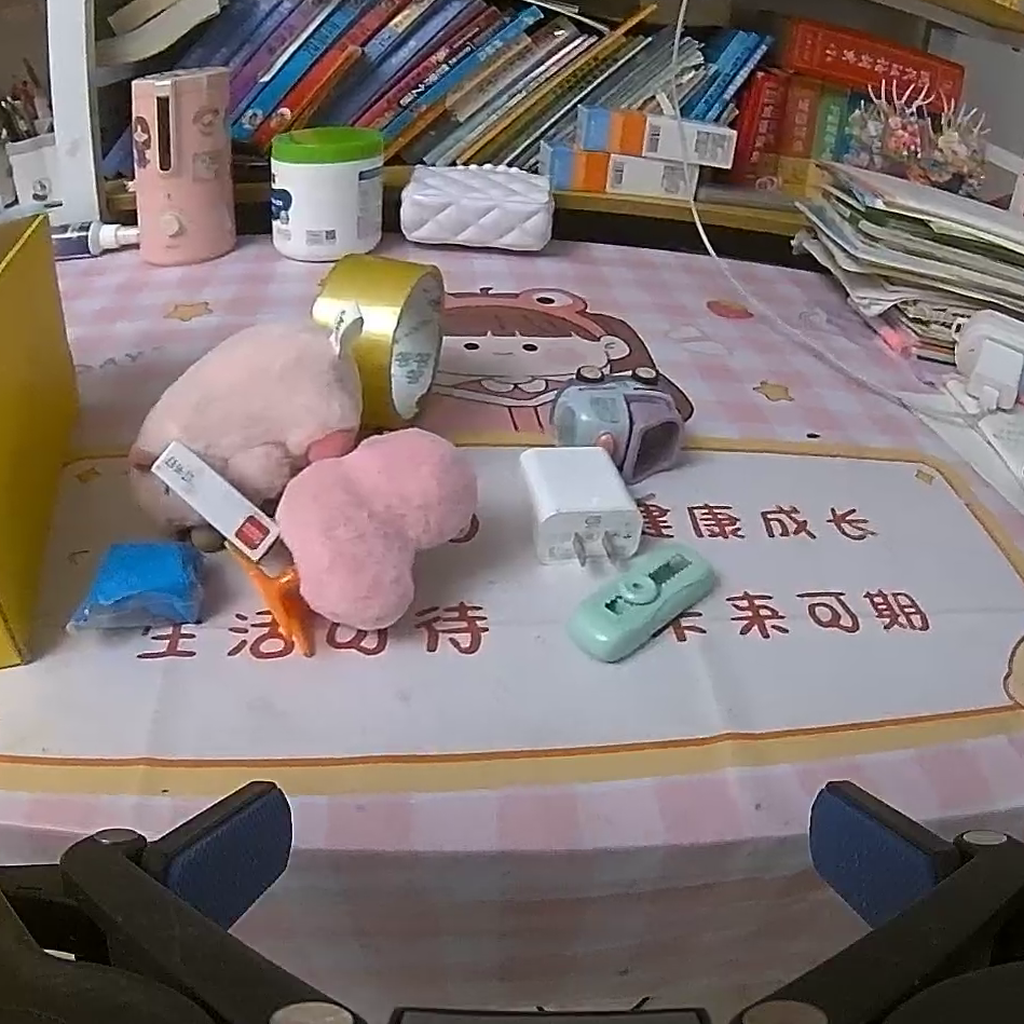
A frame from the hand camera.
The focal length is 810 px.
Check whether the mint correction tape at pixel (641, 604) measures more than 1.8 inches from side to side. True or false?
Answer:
false
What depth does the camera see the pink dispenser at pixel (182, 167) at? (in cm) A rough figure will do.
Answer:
52 centimeters.
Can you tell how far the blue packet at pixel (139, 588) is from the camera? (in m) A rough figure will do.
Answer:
Maybe 0.27 meters.
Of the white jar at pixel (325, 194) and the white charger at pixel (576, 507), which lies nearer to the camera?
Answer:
That would be the white charger.
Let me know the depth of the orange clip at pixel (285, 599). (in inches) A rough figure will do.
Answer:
11 inches or so.
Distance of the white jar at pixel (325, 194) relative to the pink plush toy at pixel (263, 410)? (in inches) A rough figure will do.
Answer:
It comes to 14 inches.
